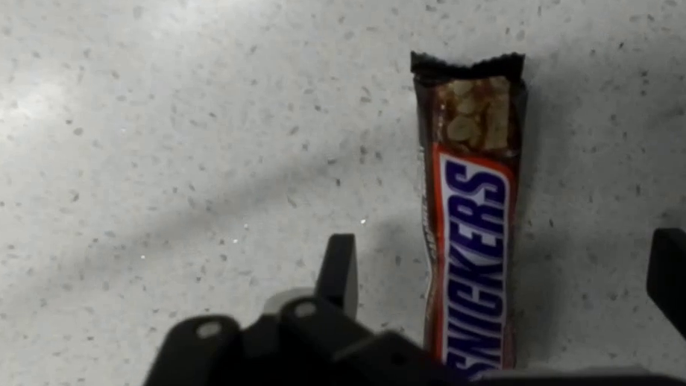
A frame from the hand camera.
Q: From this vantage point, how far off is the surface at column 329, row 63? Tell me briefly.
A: Its depth is about 18.4 cm.
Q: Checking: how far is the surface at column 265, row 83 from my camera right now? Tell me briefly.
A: It's about 18.8 cm away.
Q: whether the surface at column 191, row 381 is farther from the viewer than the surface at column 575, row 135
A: No
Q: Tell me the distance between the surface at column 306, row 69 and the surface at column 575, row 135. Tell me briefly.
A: Roughly 9.3 cm in a straight line.
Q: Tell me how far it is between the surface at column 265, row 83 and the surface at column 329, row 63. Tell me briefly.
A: Best guess: 2.3 cm.
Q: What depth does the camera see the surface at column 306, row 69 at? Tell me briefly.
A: 18.5 cm, roughly.
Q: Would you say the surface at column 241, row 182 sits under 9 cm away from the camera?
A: No
